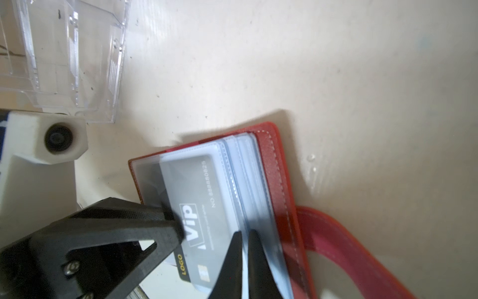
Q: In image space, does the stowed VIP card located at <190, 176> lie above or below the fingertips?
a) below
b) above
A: b
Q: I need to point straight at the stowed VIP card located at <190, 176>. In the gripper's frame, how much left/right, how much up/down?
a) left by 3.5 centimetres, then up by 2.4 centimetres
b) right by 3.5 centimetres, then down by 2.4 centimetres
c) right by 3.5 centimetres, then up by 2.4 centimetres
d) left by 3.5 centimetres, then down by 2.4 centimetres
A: a
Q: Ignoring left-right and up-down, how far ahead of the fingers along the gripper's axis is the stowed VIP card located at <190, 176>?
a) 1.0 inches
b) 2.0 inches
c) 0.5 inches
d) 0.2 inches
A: a
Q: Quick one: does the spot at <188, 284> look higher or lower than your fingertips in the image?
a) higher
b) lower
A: b
